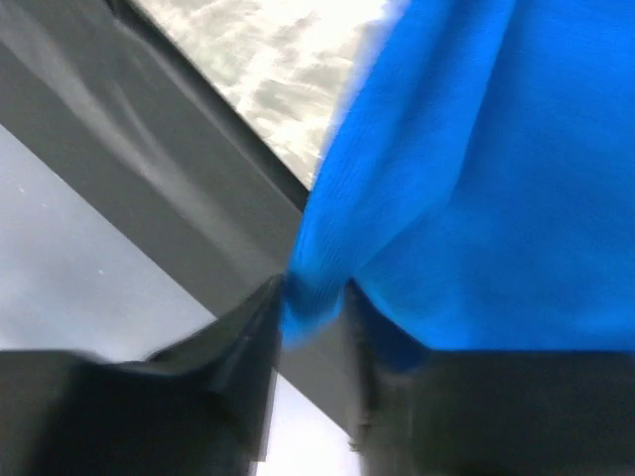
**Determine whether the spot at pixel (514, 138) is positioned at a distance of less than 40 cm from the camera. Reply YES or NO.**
YES

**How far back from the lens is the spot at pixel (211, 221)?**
22.5 cm

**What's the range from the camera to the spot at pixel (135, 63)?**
18.5 cm

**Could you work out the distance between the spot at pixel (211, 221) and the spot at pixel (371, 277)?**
9.9 cm

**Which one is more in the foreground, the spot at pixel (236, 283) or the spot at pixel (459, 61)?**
the spot at pixel (459, 61)

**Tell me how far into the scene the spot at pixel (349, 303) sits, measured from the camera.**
11.2 cm

